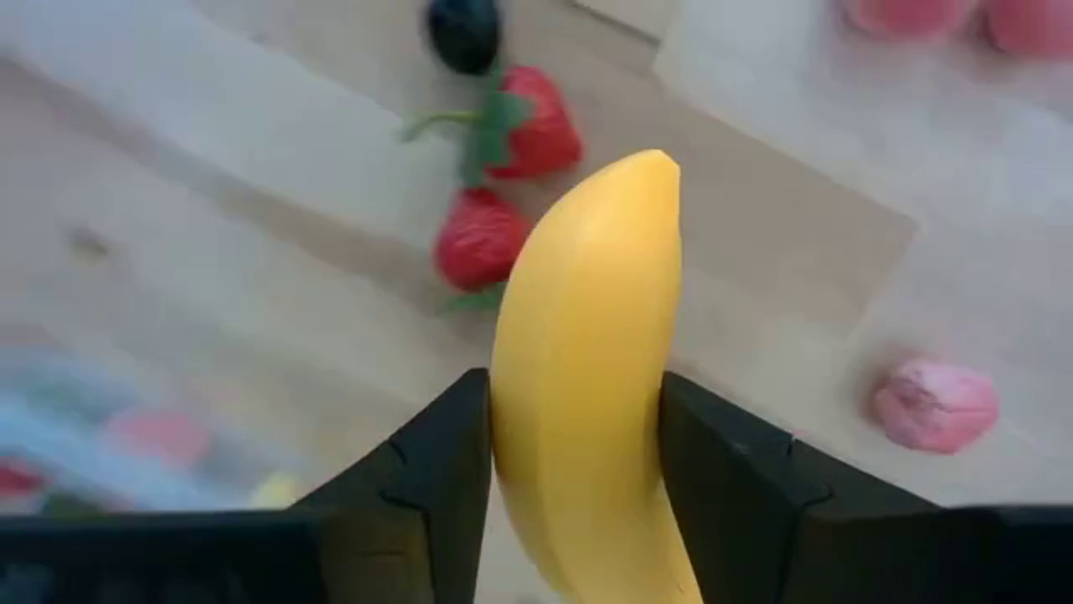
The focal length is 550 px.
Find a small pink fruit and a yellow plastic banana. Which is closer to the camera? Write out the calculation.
Small pink fruit: at (936, 400), depth: about 16.0 cm
Yellow plastic banana: at (590, 299), depth: about 9.6 cm
Compare the depths: 9.6 < 16.0
Closer: yellow plastic banana
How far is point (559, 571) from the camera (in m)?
0.104
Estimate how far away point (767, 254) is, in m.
0.174
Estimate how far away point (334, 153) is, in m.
0.184
